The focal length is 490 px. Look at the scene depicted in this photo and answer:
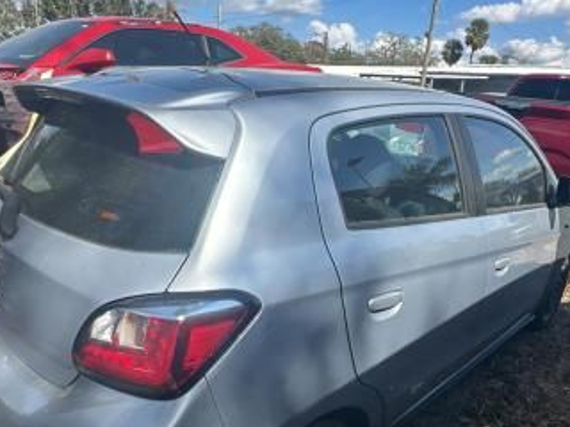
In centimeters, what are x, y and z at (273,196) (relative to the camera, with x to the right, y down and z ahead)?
(-3, -5, 153)

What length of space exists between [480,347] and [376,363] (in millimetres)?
1166

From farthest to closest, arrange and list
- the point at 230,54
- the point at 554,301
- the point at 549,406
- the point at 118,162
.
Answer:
the point at 230,54
the point at 554,301
the point at 549,406
the point at 118,162

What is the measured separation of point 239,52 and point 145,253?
16.7ft

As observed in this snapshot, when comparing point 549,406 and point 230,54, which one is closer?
point 549,406

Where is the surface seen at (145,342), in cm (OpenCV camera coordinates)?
(-37, 35, 132)

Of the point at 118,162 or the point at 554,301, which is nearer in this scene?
the point at 118,162

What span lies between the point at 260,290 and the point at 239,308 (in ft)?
0.27

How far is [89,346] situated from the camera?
4.59 feet

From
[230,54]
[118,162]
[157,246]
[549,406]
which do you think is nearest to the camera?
[157,246]

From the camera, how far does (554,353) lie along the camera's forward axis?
11.7 feet

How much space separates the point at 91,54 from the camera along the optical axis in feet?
16.5

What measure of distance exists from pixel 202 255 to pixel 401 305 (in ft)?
2.92

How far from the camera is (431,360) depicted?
7.24 ft

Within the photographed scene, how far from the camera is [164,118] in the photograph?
5.08 ft

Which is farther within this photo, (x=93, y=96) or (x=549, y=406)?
(x=549, y=406)

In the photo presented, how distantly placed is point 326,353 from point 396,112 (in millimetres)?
1062

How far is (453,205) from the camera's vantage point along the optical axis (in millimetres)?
2275

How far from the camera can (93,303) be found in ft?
4.63

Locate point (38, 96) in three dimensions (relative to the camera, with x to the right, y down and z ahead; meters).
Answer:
(-0.92, -0.43, 1.99)

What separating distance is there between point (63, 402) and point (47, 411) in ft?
0.19

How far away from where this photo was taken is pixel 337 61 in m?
66.5

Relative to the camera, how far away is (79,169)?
1.78 m
